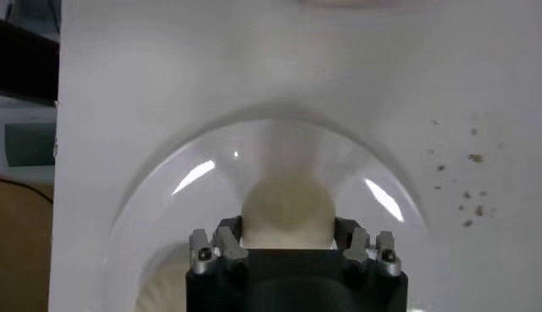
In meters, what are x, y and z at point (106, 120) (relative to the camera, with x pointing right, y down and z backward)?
(-0.185, -0.040, -0.303)

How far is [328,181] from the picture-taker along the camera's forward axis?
297mm

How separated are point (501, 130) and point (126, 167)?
426 millimetres

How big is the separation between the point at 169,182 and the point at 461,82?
13.68 inches

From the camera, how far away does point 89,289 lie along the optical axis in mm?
289

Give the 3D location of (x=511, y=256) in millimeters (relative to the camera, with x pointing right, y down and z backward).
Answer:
(265, 111, -308)

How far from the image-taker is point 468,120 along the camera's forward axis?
1.042 ft

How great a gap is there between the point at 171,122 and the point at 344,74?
0.202 metres

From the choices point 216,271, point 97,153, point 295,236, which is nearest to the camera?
point 216,271

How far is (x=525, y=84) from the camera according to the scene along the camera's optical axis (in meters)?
0.324

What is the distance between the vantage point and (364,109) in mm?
314

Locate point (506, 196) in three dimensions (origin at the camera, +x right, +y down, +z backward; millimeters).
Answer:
(265, 44, -313)

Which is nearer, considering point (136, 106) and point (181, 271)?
point (181, 271)

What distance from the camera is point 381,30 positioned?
1.057 ft

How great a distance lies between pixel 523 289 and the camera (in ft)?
1.003

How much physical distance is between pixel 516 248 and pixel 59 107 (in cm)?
53.1

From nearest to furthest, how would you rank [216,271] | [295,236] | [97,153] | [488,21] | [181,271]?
[216,271], [295,236], [181,271], [97,153], [488,21]

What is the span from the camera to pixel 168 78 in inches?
12.16

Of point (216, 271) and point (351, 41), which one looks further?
point (351, 41)

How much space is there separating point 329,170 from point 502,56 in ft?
0.830

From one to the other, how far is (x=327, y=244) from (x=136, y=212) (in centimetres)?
19.1

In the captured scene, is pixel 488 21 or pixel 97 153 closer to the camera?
pixel 97 153

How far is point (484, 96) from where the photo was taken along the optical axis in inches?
12.63
